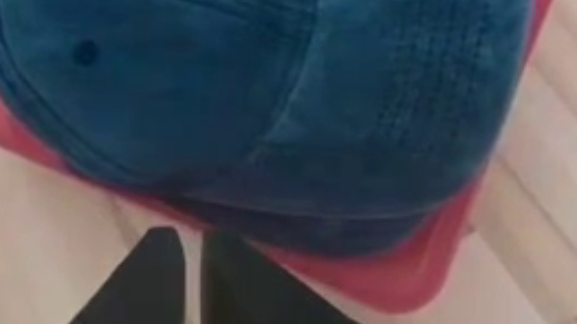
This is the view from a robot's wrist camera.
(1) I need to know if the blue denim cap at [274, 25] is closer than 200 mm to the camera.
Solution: no
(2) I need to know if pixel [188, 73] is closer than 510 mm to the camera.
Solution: yes
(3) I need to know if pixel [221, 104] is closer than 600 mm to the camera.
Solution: yes
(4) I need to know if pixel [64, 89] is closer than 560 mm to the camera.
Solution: yes
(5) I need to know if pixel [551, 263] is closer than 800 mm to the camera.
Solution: yes
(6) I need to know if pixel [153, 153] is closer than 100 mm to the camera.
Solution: no
